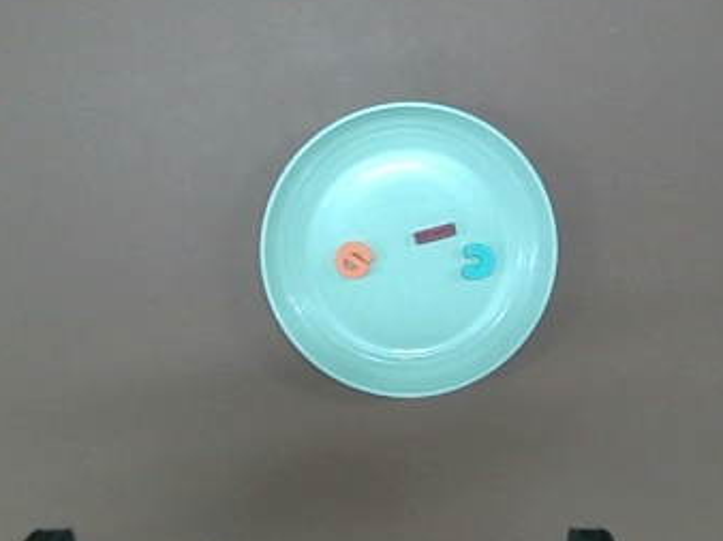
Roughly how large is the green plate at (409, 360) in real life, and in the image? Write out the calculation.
Real span ≈ 19.8 cm
Edges: (259, 250), (557, 250)
Span in pixels = 557 - 259 = 298 px
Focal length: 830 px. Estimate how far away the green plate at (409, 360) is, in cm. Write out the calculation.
Depth = focal length * real span / span in pixels = 830 * 19.8 / 298 = 55.1 cm
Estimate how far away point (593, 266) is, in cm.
58.4
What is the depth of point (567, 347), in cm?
58.7
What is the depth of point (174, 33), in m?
0.560
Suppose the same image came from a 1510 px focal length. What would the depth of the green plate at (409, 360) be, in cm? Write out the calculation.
Depth = focal length * real span / span in pixels = 1510 * 19.8 / 298 = 100.3 cm
